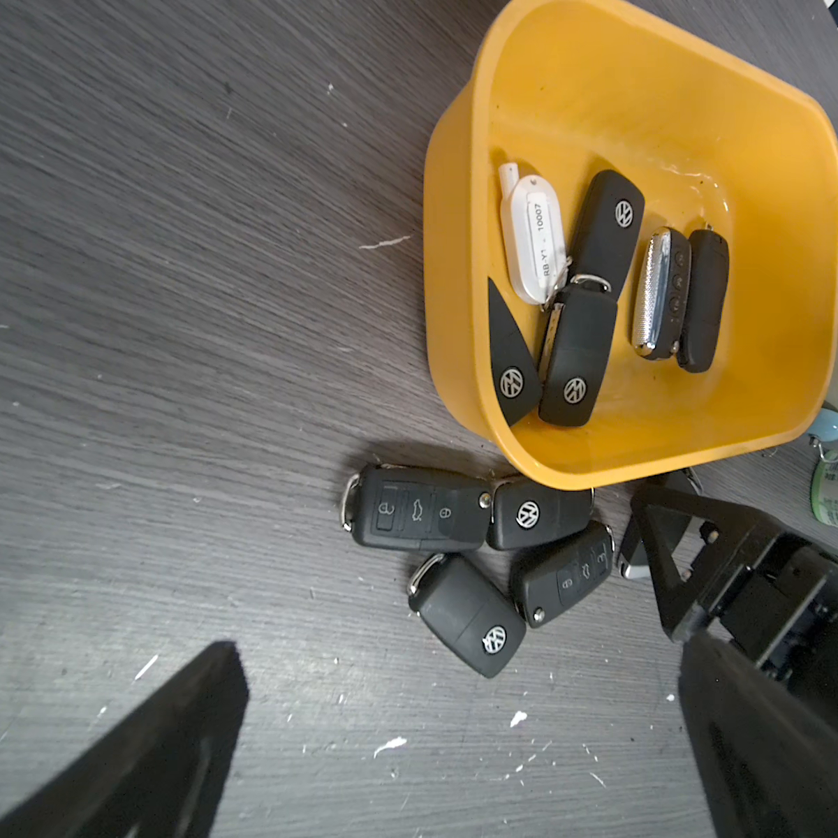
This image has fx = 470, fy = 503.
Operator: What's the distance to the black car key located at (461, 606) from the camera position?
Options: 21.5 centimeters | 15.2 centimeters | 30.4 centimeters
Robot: 21.5 centimeters
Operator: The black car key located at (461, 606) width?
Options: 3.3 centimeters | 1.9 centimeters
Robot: 3.3 centimeters
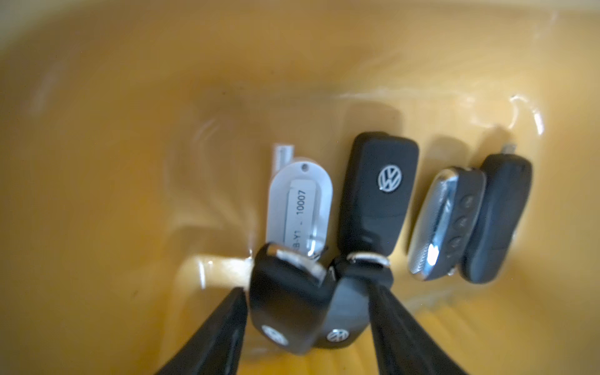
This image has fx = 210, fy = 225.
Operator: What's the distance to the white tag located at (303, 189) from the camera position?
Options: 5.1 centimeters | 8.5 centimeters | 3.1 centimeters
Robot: 8.5 centimeters
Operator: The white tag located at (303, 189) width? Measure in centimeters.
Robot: 1.1 centimeters.
